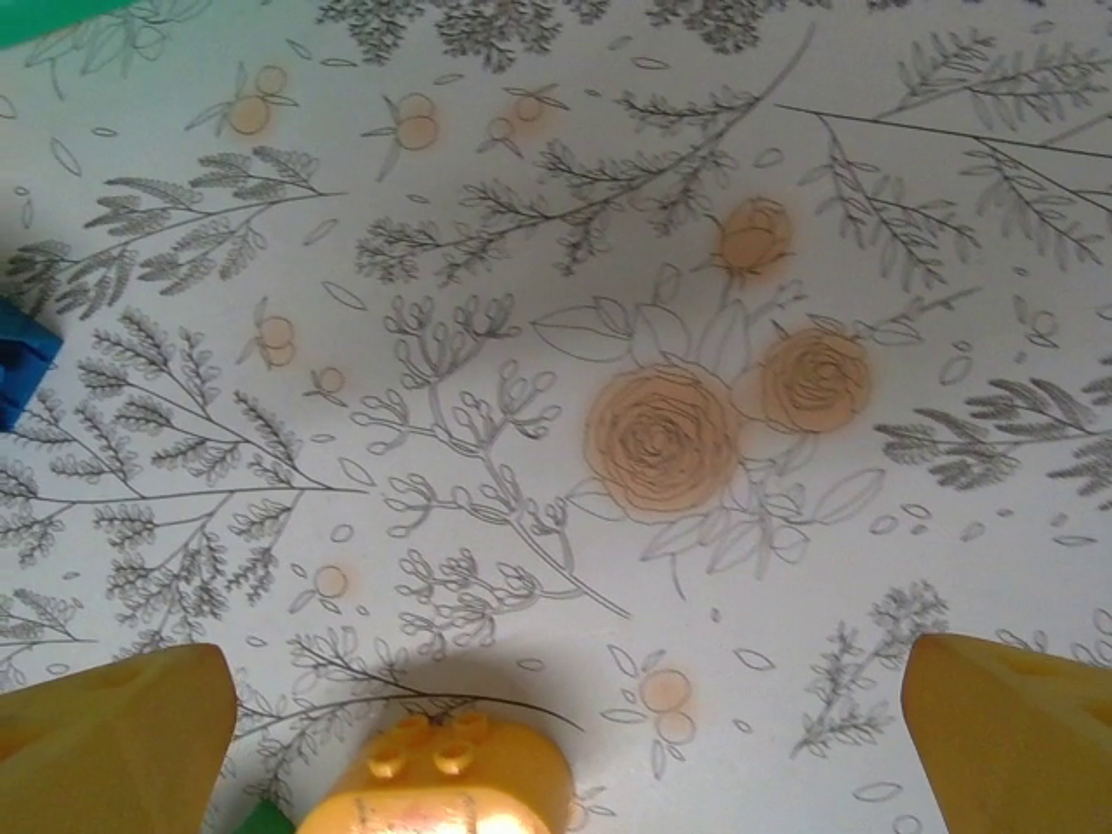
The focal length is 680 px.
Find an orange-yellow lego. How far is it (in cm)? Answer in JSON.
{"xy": [449, 784], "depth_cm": 15.1}
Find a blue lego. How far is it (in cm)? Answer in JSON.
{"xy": [19, 369], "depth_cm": 18.8}
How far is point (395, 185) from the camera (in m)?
0.181
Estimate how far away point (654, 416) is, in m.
0.175
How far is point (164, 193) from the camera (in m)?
0.187
